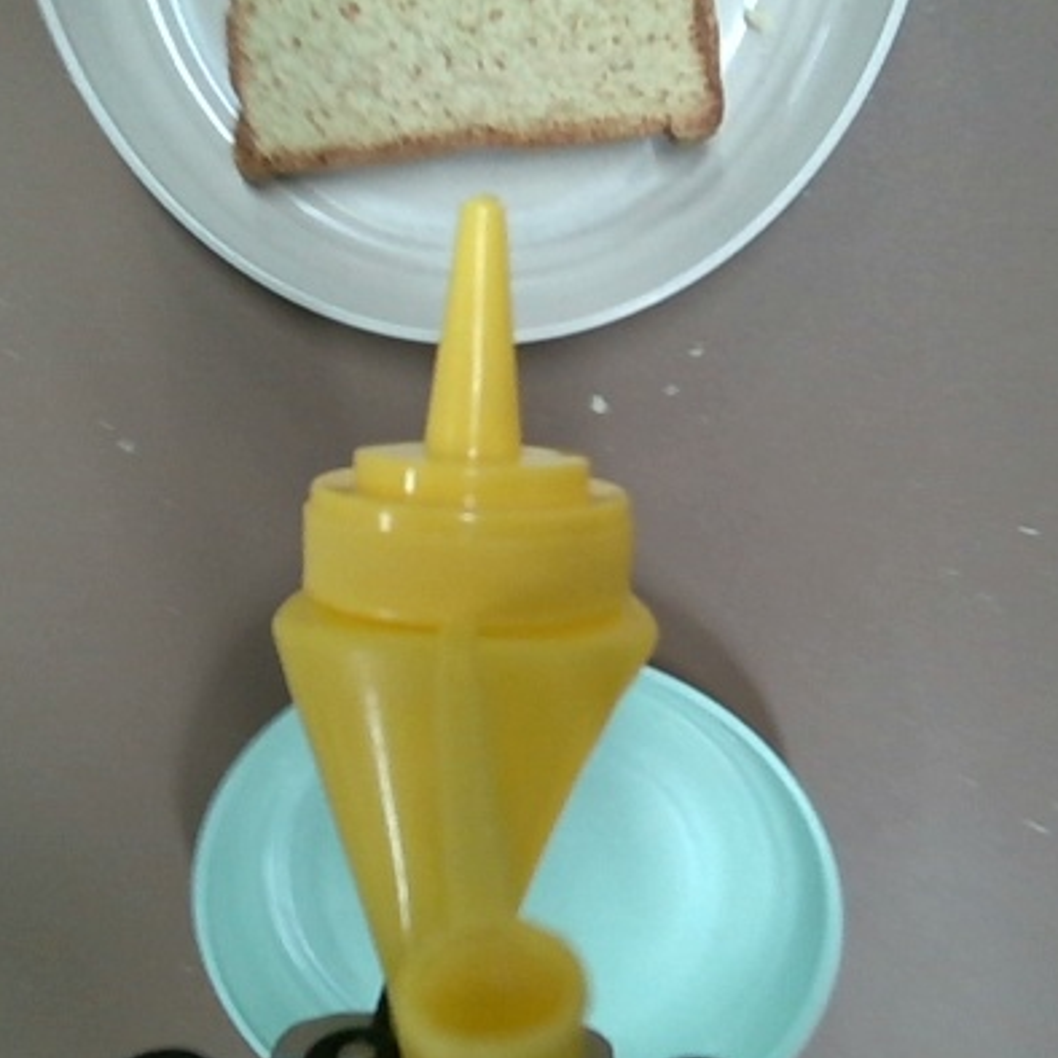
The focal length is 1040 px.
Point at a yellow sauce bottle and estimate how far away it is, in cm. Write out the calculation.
Position in the image: (457, 624)
Opposite edges: (311, 753), (628, 682)
Size in pixels = √((628 - 311)² + (753 - 682)²) = 325 px
Real size ≈ 3.9 cm
Distance = focal length · real size / size in pixels = 1040 · 3.9 / 325 = 12.5 cm
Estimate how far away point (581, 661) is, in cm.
12.3
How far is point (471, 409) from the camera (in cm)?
12.9
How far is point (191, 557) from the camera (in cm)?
30.7
